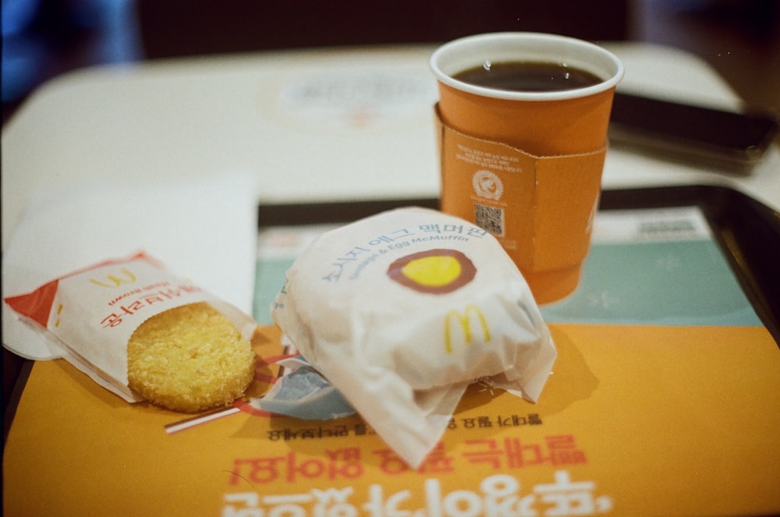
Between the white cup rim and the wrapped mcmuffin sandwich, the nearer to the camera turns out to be the wrapped mcmuffin sandwich.
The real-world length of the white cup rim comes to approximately 3.6 inches.
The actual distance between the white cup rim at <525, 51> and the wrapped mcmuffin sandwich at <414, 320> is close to 6.4 inches.
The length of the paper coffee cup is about 4.9 inches.
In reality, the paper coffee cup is 3.0 inches wide.
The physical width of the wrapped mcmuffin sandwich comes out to 4.6 inches.
